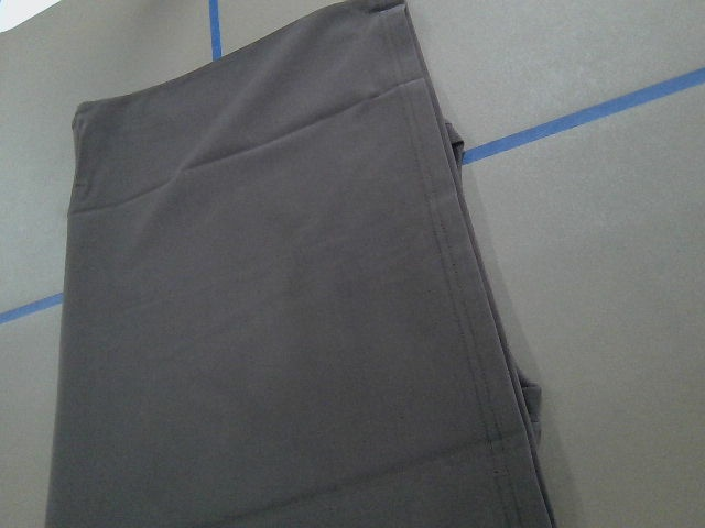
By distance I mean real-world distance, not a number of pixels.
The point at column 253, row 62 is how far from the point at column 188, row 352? 260 millimetres.
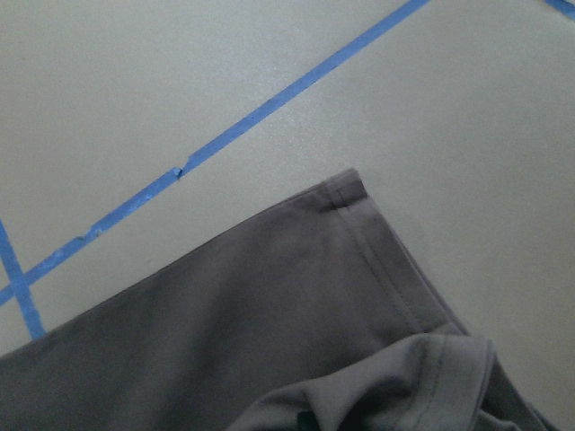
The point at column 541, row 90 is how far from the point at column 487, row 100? 32 millimetres.
